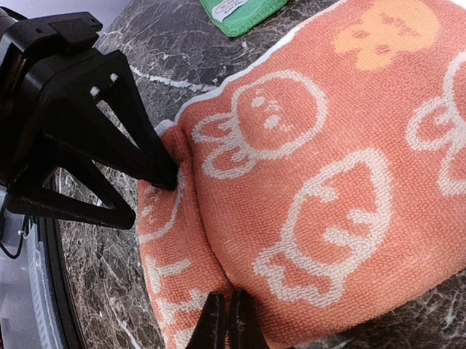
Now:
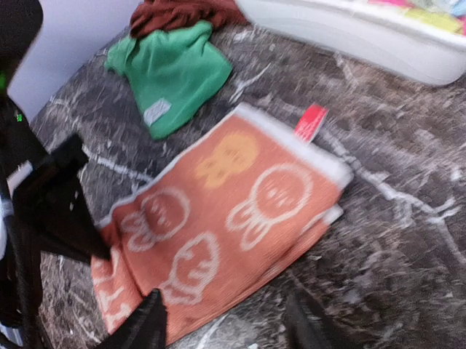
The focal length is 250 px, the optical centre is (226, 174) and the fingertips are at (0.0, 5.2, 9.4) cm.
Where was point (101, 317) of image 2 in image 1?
[141, 302]
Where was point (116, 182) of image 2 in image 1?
[172, 100]
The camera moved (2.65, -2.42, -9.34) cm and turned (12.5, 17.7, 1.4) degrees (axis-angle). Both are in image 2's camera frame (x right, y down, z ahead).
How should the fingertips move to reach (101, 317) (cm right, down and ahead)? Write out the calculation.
In image 1: (141, 302)
Lens distortion: too large to triangulate
Estimated depth ≈ 18.6 cm
Right of the camera ≈ -11.6 cm
Down from the camera ≈ 13.2 cm
From the fingertips = (right, down, depth) - fingertips = (-11.6, 13.2, 18.6) - (0.0, 5.2, 9.4) = (-11.6, 8.0, 9.2) cm
Is that point where the fingertips would close? no
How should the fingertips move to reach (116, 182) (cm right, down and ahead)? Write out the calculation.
In image 1: (172, 100)
Lens distortion: too large to triangulate
Estimated depth ≈ 26.1 cm
Right of the camera ≈ -12.3 cm
Down from the camera ≈ 0.8 cm
From the fingertips = (right, down, depth) - fingertips = (-12.3, 0.8, 26.1) - (0.0, 5.2, 9.4) = (-12.3, -4.4, 16.7) cm
Is that point where the fingertips would close? no
